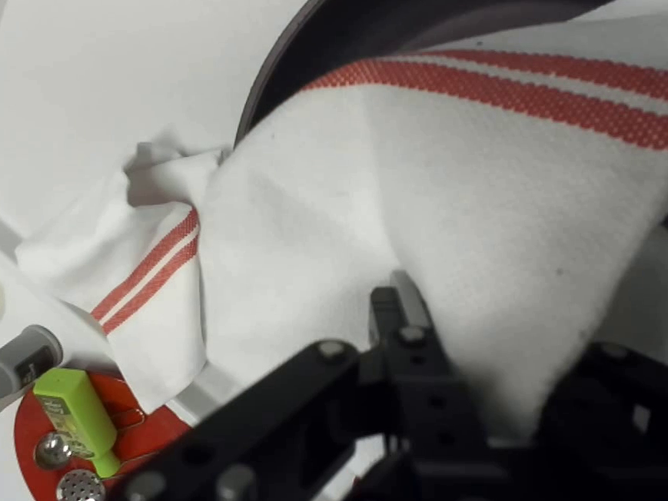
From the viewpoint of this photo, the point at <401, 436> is 0.101 m away.
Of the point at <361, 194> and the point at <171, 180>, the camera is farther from the point at <171, 180>.
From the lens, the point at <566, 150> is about 0.132 m away.
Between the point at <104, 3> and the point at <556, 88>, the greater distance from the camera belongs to the point at <104, 3>.
